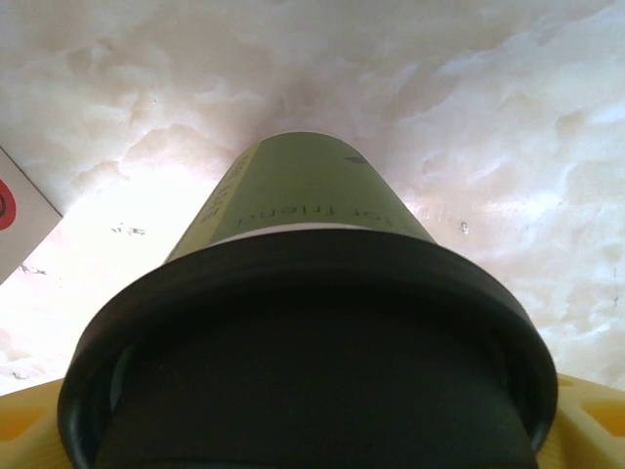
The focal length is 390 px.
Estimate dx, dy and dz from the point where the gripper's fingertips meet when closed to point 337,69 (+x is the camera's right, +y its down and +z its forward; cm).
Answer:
(0.8, -9.6, 4.4)

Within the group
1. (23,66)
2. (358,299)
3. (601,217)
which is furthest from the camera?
(601,217)

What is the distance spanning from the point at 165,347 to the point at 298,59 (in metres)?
0.110

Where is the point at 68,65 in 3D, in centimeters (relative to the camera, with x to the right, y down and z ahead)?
(-8.5, -6.0, 13.2)

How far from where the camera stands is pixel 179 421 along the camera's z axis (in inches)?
2.05

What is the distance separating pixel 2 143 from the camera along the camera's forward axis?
14.5 centimetres

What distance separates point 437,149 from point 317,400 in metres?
0.129

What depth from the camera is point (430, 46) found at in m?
0.134

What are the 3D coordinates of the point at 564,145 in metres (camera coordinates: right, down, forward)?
(0.104, -0.039, 0.157)

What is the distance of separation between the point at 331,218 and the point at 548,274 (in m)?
0.169

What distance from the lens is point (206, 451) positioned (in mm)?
48

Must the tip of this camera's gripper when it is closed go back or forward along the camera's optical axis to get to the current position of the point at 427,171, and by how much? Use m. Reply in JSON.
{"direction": "forward", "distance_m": 0.066}

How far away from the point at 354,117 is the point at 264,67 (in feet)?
0.124

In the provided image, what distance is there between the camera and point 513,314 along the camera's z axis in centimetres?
6.1

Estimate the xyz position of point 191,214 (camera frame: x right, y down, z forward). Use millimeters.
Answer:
(-52, -10, 165)

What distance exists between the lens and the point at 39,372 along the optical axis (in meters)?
0.212

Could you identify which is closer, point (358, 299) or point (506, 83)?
point (358, 299)

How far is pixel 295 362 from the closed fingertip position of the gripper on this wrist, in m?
0.043

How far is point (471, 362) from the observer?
6.3 centimetres

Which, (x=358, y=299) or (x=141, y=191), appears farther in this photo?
(x=141, y=191)

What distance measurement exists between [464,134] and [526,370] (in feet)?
0.354

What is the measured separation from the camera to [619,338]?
0.221 m

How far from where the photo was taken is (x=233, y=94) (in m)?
0.140

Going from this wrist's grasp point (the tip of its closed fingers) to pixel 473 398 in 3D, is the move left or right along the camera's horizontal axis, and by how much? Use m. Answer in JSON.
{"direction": "right", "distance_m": 0.024}

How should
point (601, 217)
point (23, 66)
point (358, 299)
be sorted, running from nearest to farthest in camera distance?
point (358, 299) < point (23, 66) < point (601, 217)

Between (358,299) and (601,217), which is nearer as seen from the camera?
(358,299)
